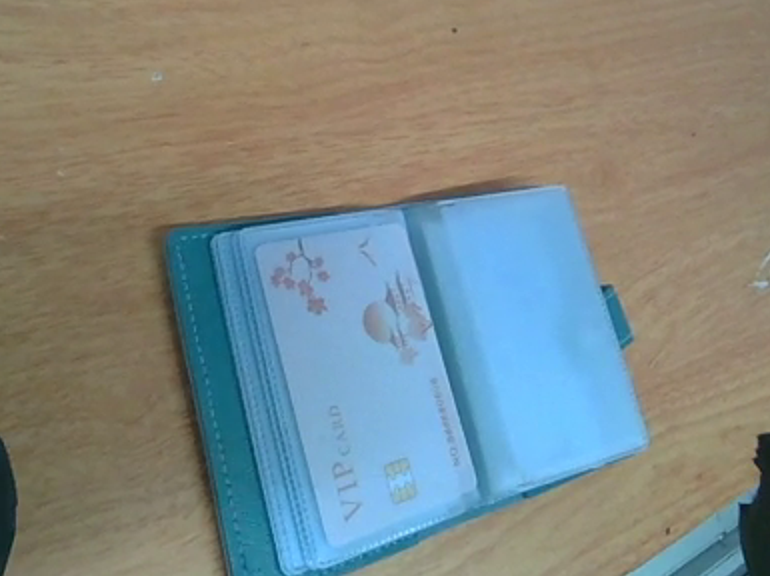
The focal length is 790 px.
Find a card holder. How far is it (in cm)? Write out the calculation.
Position in the image: (527, 323)
Opposite edges: (380, 210), (444, 526)
Span in pixels = √((444 - 380)² + (526 - 210)²) = 322 px
Actual span ≈ 9.7 cm
Distance = focal length × actual span / span in pixels = 790 × 9.7 / 322 = 23.8 cm
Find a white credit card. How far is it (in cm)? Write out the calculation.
Position in the image: (375, 413)
Opposite edges: (327, 233), (406, 528)
Span in pixels = √((406 - 327)² + (528 - 233)²) = 305 px
Actual span ≈ 8.8 cm
Distance = focal length × actual span / span in pixels = 790 × 8.8 / 305 = 22.8 cm
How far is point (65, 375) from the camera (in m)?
0.200
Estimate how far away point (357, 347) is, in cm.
23.0
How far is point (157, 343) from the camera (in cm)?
21.4
